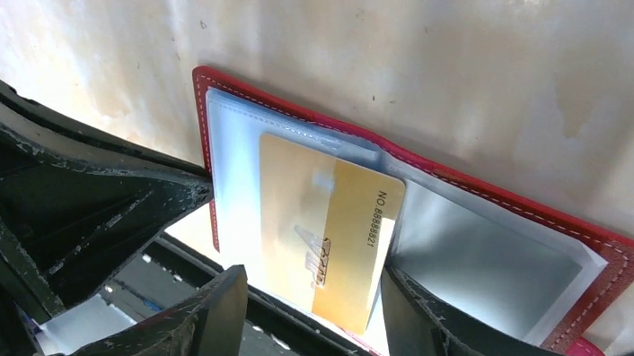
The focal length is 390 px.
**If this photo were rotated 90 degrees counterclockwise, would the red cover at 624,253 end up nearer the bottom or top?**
top

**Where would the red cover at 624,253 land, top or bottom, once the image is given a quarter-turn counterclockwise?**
top

